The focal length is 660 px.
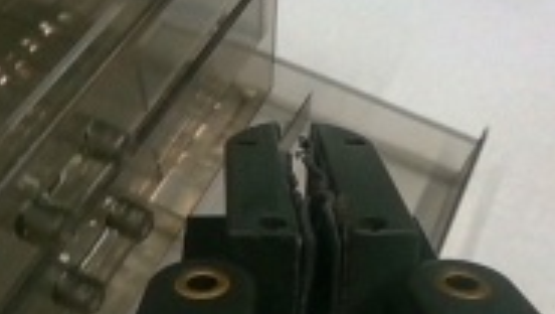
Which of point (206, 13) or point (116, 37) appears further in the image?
point (206, 13)

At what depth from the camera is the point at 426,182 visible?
0.845 feet

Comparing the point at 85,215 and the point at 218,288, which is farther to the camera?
the point at 85,215

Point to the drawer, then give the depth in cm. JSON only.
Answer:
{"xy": [414, 152], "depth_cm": 25.9}

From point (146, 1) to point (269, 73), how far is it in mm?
104

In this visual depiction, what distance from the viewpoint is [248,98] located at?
276mm

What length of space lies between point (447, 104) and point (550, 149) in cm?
4.4

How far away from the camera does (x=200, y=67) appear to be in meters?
0.204

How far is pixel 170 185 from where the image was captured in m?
0.248

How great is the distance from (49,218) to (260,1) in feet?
0.393

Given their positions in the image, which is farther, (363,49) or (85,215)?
(363,49)

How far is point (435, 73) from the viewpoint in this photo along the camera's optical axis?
11.50 inches

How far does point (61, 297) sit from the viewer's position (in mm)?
167

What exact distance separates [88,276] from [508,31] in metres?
0.229

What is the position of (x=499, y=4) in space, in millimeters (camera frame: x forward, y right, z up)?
(322, 106, 73)

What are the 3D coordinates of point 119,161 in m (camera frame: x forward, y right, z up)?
(0.157, -0.039, -0.001)

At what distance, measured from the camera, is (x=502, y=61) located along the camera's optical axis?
11.78 inches

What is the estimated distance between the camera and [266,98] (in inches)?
10.78
